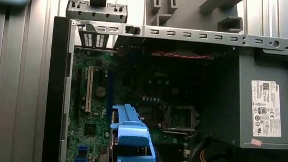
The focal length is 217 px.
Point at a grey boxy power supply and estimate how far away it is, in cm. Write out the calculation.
Pixel: (263, 100)
Opposite edges: (245, 147), (247, 49)
Apparent span = √((247 − 245)² + (147 − 49)²) = 98 px
Actual span ≈ 13.6 cm
Distance from the camera = focal length × actual span ÷ apparent span = 217 × 13.6 ÷ 98 = 30.1 cm
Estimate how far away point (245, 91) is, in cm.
30.0
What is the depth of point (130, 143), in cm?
11.9
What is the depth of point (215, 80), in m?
0.36
